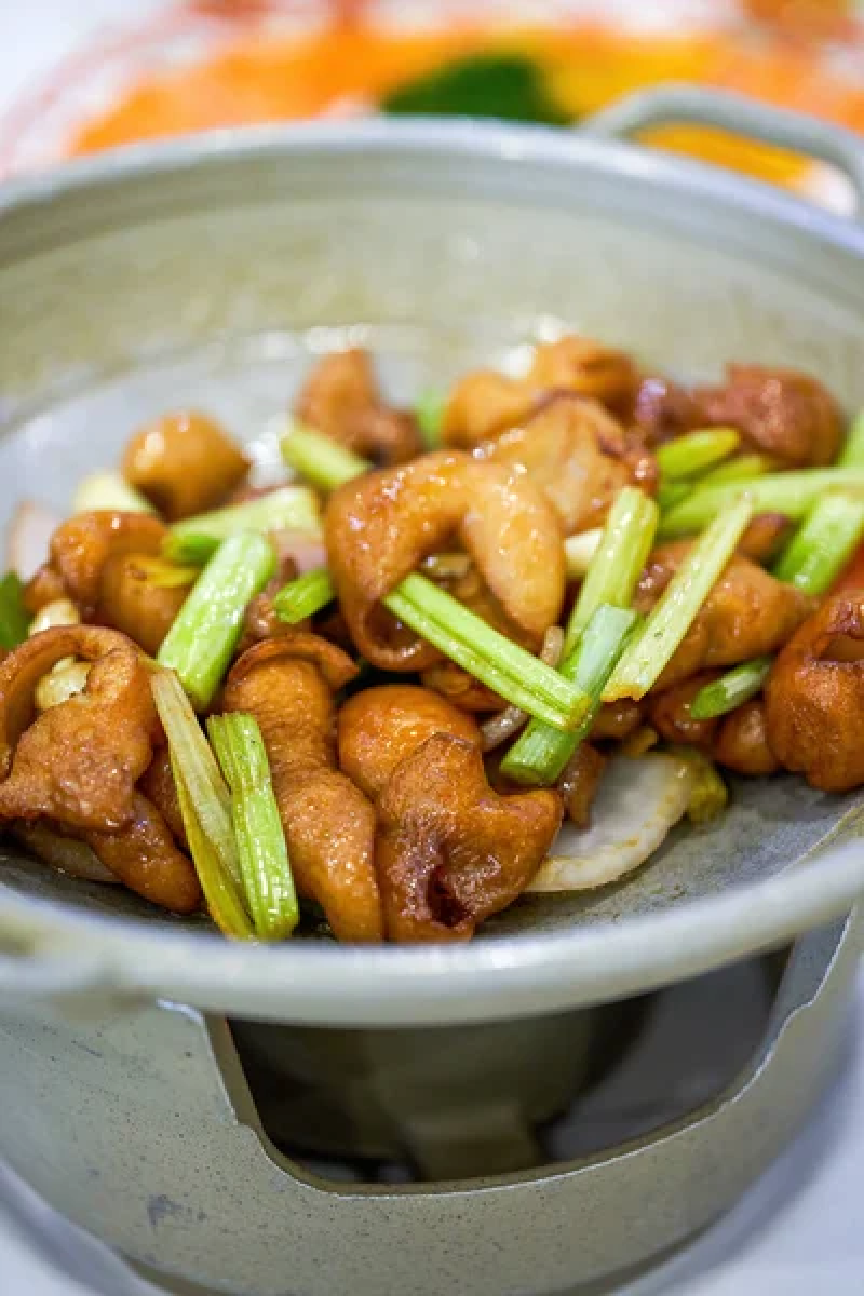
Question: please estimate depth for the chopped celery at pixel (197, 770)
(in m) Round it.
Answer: 0.37

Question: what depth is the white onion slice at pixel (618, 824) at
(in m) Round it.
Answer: 0.39

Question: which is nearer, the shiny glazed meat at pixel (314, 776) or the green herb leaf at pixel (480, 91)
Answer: shiny glazed meat

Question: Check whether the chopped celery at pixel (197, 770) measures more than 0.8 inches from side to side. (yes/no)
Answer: no

